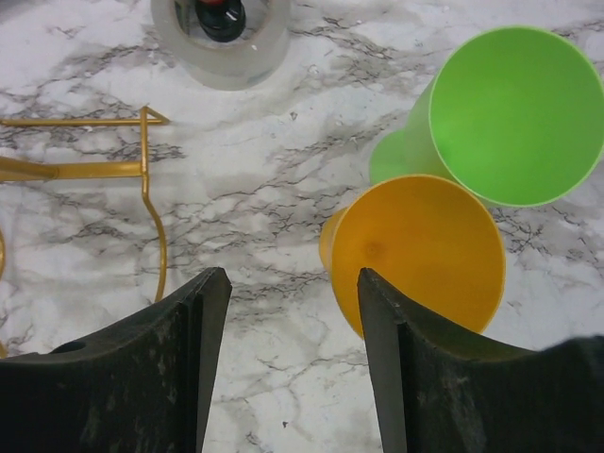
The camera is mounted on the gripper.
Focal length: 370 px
Q: Less than 0.4 m between the lens and pixel (589, 63)?
1) Yes
2) No
A: 1
Q: Does pixel (334, 191) lie beyond 0.74 m of the camera?
1) Yes
2) No
A: 2
Q: What is the direct line distance between pixel (44, 194) and pixel (379, 410)?
1) 0.35 m
2) 0.53 m
A: 1
Q: I'm trying to tell which is farther from the camera, pixel (519, 38) or pixel (44, 194).
1) pixel (519, 38)
2) pixel (44, 194)
A: 2
Q: Pixel (354, 374): less than 0.2 m from camera?
1) Yes
2) No
A: 2
Q: How far from the camera would you say pixel (379, 410) is?
1) 0.04 m
2) 0.06 m
3) 0.02 m
4) 0.11 m
A: 4
